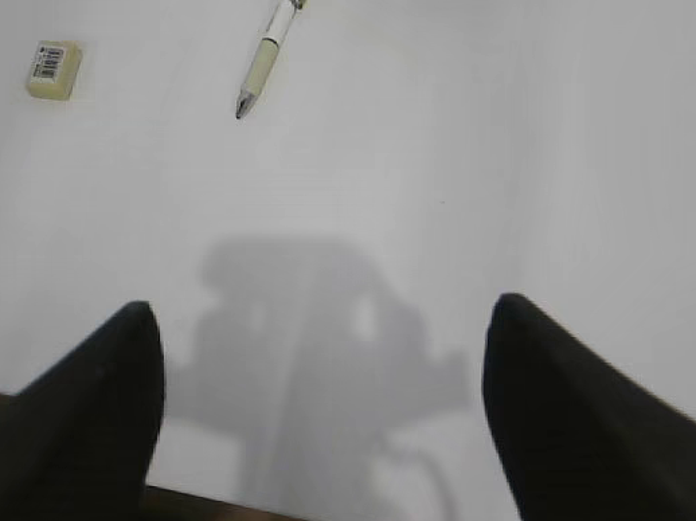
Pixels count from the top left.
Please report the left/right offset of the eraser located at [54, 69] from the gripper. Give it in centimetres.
Left: 15 cm
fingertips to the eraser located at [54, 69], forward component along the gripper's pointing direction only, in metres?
About 0.27 m
